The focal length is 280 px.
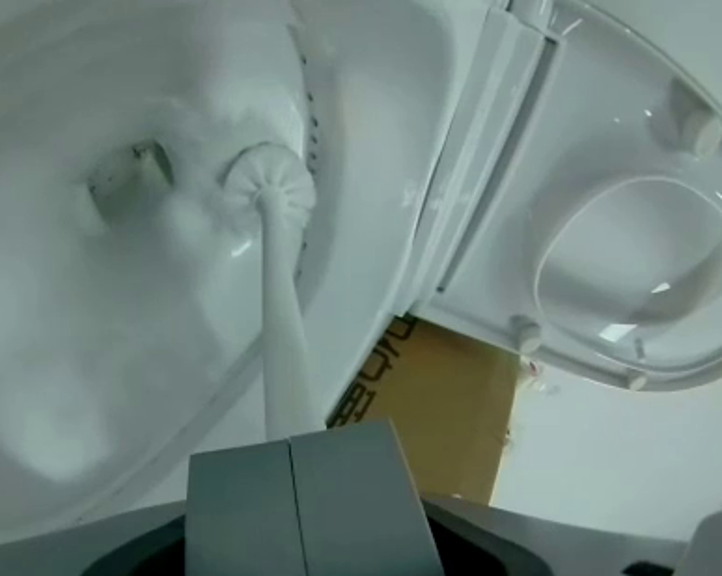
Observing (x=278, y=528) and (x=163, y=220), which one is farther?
(x=163, y=220)

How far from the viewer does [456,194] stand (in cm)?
27.3

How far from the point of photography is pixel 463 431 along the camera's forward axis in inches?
13.69

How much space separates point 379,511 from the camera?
0.057 meters

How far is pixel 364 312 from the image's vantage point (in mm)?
310

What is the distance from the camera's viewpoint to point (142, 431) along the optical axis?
192 millimetres

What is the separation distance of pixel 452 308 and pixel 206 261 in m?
0.341

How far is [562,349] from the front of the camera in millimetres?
387

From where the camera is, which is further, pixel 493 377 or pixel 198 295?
pixel 493 377

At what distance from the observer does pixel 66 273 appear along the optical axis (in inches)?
7.57

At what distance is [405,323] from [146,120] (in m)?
0.428

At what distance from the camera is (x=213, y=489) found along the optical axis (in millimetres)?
58

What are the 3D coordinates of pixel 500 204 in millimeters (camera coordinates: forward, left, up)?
(299, -150, 94)

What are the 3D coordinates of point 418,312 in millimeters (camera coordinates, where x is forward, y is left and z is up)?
(420, -86, -35)

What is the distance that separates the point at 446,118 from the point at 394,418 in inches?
12.70

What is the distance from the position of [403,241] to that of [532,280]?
16.2 centimetres

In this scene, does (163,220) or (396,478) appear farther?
(163,220)

